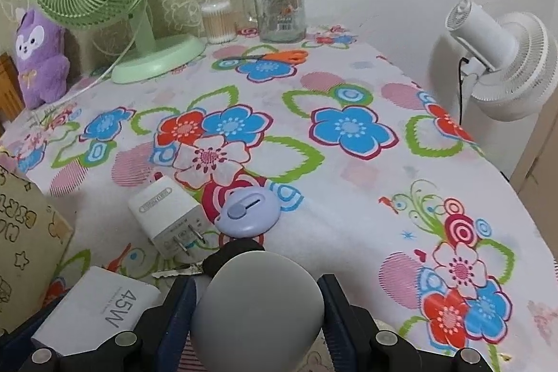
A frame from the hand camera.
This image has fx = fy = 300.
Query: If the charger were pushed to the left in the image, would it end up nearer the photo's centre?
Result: No
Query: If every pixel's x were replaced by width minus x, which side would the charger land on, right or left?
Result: Right
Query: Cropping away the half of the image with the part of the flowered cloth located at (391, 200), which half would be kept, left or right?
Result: Left
